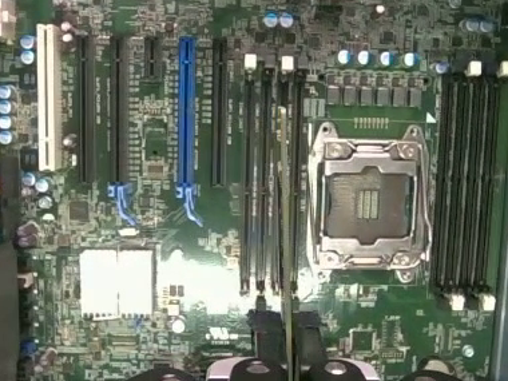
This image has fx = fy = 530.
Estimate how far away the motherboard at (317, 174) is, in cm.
33.7
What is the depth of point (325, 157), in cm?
33.2
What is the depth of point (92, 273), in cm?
32.7
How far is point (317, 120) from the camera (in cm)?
33.3
